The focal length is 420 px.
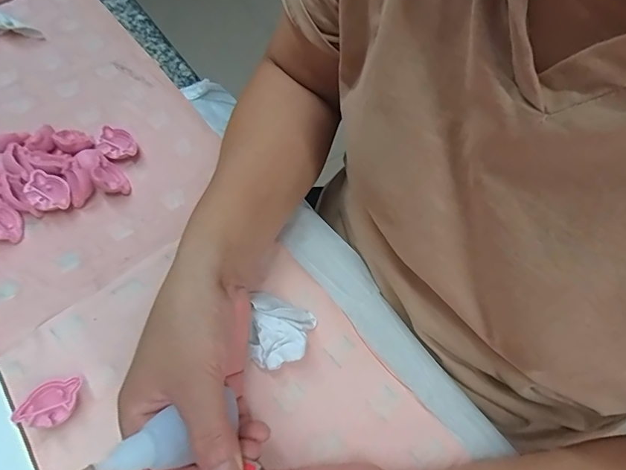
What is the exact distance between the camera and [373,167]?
25.1cm

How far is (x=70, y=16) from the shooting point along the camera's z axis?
47.9 centimetres

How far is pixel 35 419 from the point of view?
0.897 ft

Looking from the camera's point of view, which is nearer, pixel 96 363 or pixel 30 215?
pixel 96 363

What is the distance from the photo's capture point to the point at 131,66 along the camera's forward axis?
0.440m

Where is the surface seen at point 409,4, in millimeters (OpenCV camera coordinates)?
(47, -112, 200)

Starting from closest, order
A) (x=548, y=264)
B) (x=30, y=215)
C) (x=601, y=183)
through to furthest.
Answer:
(x=601, y=183), (x=548, y=264), (x=30, y=215)

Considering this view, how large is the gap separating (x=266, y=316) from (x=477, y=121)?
182 millimetres

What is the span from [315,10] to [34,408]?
30.8cm

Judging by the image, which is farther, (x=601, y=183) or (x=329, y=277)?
(x=329, y=277)

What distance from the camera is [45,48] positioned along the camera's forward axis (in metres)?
0.453

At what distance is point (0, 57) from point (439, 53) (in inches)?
17.71

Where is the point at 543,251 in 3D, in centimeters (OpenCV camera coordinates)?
(11.0, 0.8, 19.0)

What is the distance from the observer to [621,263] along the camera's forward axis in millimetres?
166

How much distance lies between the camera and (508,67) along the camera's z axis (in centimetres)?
17.1

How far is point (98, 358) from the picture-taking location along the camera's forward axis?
301mm

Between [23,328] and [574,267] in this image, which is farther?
[23,328]

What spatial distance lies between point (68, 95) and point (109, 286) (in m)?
0.209

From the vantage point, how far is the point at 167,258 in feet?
1.103

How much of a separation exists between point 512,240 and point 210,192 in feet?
0.654

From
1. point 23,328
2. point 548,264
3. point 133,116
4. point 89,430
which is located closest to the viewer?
point 548,264

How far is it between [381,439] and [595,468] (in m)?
0.127

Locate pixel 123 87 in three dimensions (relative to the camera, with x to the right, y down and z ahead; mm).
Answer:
(-182, -142, 424)
